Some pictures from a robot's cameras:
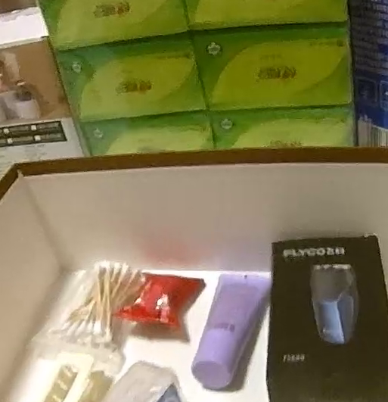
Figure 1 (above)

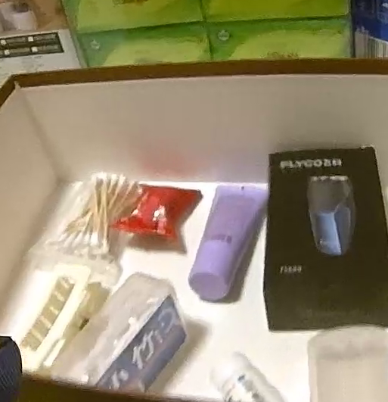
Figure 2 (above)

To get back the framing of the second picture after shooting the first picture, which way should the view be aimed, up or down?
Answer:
down
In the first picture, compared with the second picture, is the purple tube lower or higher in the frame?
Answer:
lower
